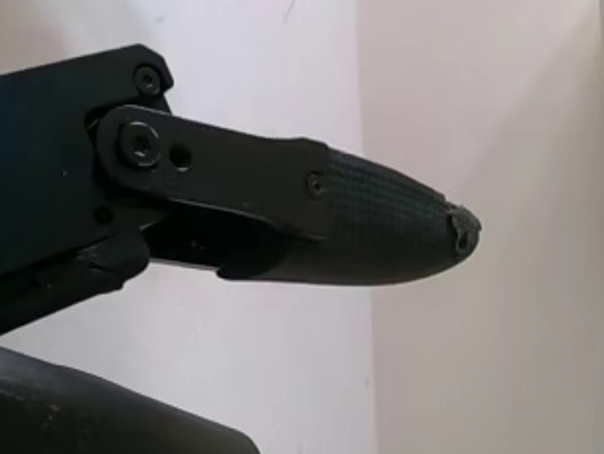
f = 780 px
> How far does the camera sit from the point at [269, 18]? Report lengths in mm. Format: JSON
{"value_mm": 535}
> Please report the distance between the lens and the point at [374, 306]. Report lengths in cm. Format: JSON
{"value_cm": 67}
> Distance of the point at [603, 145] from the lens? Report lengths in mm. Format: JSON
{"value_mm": 694}
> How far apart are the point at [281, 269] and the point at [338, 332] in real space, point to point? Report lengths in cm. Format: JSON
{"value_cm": 46}
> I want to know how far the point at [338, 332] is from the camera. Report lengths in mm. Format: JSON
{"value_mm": 563}
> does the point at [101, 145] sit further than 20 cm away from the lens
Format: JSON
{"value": false}
